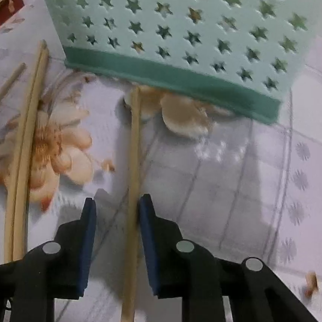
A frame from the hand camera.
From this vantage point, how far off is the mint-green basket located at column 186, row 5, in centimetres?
It's roughly 10.5 centimetres from the lens.
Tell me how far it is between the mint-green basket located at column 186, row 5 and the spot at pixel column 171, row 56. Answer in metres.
Estimated: 0.040 metres.
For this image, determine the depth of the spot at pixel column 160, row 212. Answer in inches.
Roughly 5.1 inches.
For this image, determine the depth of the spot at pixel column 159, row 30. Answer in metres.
Somewhere near 0.126 metres.
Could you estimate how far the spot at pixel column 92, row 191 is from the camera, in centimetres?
It's about 13.4 centimetres away.
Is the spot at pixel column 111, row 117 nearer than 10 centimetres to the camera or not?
no
